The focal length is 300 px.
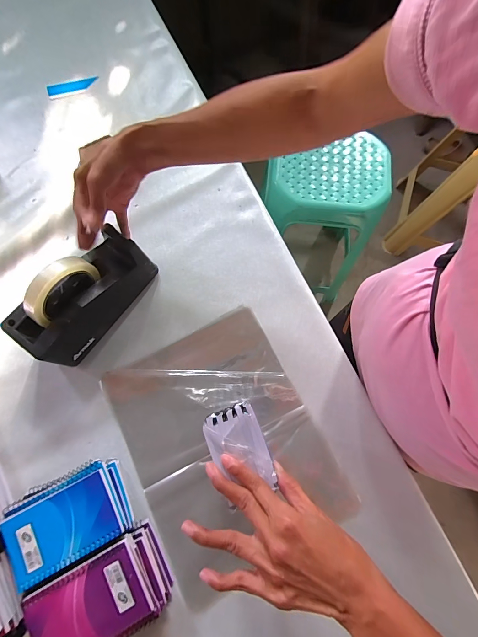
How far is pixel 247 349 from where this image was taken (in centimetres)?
46.7

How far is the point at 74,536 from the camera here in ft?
1.19

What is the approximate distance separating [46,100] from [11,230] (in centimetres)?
28.7

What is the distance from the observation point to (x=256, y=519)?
0.858 ft

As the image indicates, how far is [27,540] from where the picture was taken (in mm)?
362

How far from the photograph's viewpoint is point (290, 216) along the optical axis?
2.780ft

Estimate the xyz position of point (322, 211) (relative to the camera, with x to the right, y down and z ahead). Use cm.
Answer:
(22.9, -29.2, 82.8)

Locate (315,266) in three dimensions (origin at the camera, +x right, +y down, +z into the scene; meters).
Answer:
(0.374, -0.250, 1.466)

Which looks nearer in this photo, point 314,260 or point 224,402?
point 224,402

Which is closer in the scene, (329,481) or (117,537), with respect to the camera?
(117,537)

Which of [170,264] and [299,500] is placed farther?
[170,264]

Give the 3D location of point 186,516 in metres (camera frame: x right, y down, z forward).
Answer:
(-0.072, 0.270, 0.398)

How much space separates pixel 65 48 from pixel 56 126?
0.18m

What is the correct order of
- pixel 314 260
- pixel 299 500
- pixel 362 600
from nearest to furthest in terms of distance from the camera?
pixel 362 600 < pixel 299 500 < pixel 314 260

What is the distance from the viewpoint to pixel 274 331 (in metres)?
0.47

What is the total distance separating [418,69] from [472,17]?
31 millimetres

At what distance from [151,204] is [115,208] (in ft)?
0.39

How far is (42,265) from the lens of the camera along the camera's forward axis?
0.50 m

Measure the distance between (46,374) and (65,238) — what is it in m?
0.23

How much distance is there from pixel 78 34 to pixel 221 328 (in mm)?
691

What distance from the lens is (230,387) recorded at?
45.1 centimetres

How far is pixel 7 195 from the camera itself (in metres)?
0.54

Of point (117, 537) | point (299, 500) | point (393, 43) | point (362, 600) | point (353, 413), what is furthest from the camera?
point (353, 413)
